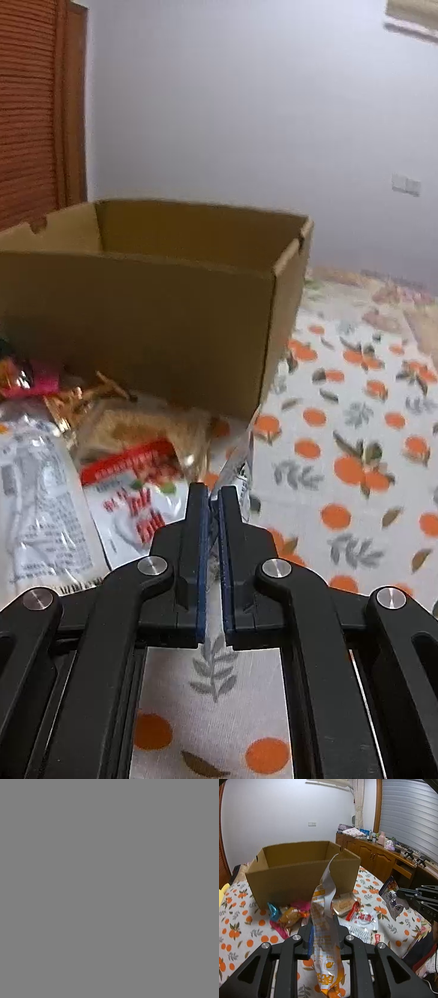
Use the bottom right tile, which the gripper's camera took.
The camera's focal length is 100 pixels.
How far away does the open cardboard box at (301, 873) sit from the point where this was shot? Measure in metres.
0.231 metres or so.
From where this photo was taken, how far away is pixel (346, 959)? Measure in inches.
Pixel (346, 959) sits about 2.6 inches away.
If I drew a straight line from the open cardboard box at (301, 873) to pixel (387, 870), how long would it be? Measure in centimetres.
approx 138.3 centimetres
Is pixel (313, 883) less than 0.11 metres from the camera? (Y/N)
N
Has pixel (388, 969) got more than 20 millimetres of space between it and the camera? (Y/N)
Y
